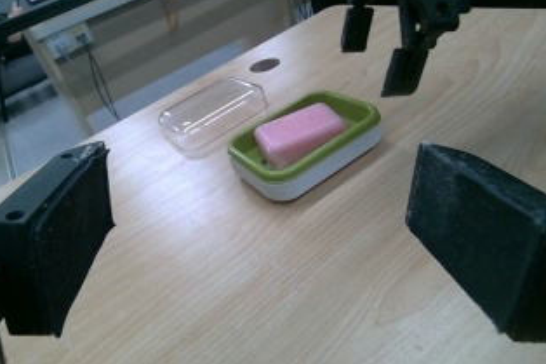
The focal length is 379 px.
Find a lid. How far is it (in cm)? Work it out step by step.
Pixel: (212, 112)
Opposite edges: (167, 137), (258, 87)
Apparent size = √((258 − 167)² + (137 − 87)²) = 104 px
Physical size ≈ 14.4 cm
Depth = focal length × physical size / apparent size = 379 × 14.4 / 104 = 52.5 cm
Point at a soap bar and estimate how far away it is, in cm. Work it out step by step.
Pixel: (299, 131)
Opposite edges: (263, 151), (336, 114)
Apparent size = √((336 − 263)² + (151 − 114)²) = 82 px
Physical size ≈ 7.6 cm
Depth = focal length × physical size / apparent size = 379 × 7.6 / 82 = 35.1 cm
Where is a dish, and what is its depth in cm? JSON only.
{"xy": [322, 160], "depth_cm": 32.2}
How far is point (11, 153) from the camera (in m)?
2.48
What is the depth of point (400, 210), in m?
0.29
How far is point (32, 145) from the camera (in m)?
2.48
